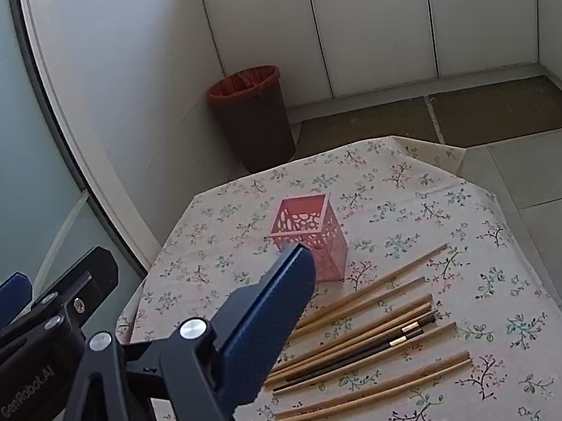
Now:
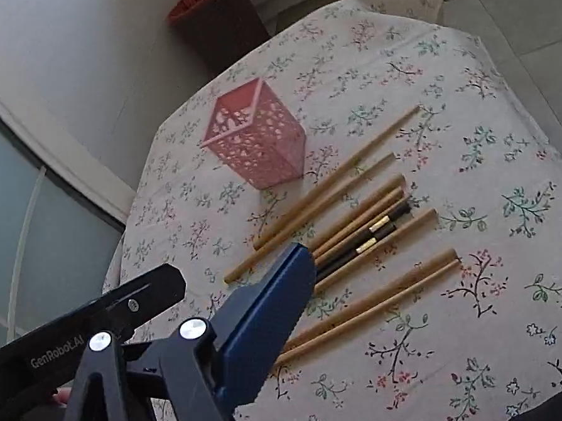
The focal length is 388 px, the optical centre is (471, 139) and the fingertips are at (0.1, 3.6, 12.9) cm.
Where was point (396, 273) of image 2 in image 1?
[420, 364]
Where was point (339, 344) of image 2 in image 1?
[366, 410]
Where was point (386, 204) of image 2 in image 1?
[416, 314]
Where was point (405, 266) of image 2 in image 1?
[428, 360]
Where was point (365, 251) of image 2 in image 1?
[396, 345]
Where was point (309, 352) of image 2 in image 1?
[338, 413]
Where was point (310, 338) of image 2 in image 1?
[340, 403]
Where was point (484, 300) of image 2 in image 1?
[487, 389]
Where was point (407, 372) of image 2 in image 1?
out of view
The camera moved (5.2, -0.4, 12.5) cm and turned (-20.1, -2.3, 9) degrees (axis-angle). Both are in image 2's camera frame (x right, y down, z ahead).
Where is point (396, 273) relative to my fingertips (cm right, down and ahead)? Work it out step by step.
Same point in image 1: (420, 364)
Lens distortion: significant, but it mostly cancels in the depth
With the camera's turn undone = (420, 364) rotated by (20.1, 2.3, -9) degrees = (463, 211)
Shift in x = 463 − 396 = 67 px
Pixels from centre = 463 − 471 = -8 px
Depth = (focal length × move right − pixels from centre × move ahead) ÷ shift = (388 × 5.2 − (-8) × 12.5) ÷ 67 = (2017.6 − (-100)) ÷ 67 = 2117.6 ÷ 67 = 31.6 cm
Right of the camera ≈ -6.5 cm
Down from the camera ≈ 11.6 cm
Offset = (right, down, depth) − fingertips = (-6.5, 11.6, 31.6) − (0.1, 3.6, 12.9) = (-6.6, 8.0, 18.7) cm
Would closing now pinch that exact spot? no
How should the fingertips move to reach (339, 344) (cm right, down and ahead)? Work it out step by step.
Same point in image 1: (366, 410)
Lens distortion: too large to triangulate
Depth ≈ 27.9 cm
Right of the camera ≈ -11.1 cm
Down from the camera ≈ 17.2 cm
Offset = (right, down, depth) − fingertips = (-11.1, 17.2, 27.9) − (0.1, 3.6, 12.9) = (-11.2, 13.6, 15.0) cm
Would closing now pinch that exact spot? no
